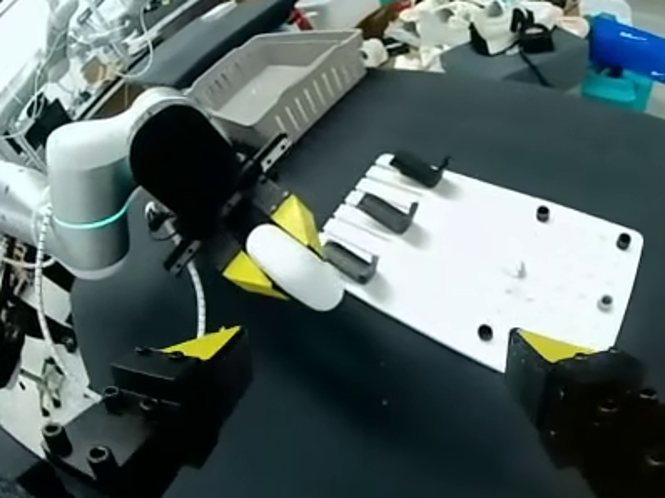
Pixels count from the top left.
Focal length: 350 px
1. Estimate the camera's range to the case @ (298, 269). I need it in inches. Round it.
Estimated at 6 inches.
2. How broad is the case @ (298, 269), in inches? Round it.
The case @ (298, 269): about 1 inch.
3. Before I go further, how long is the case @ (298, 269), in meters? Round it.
That's around 0.06 meters.
